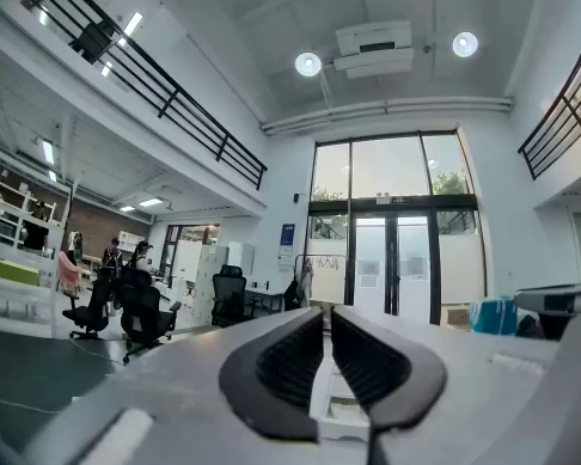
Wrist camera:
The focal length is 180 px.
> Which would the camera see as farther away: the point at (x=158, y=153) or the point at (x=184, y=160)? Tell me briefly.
It would be the point at (x=184, y=160).
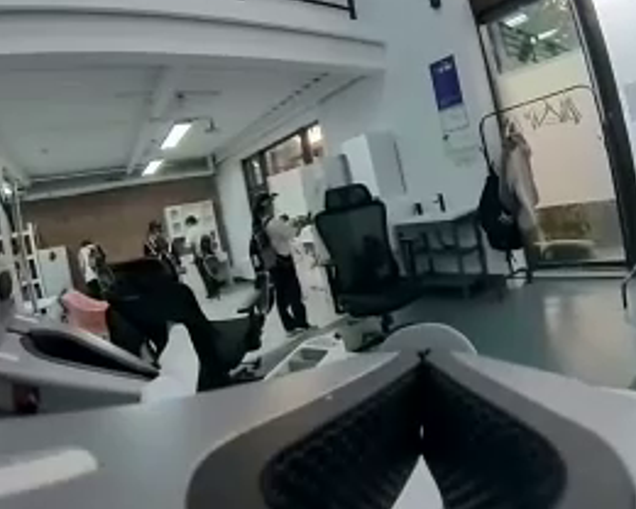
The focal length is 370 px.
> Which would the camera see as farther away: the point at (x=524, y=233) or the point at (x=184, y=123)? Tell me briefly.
It would be the point at (x=184, y=123).
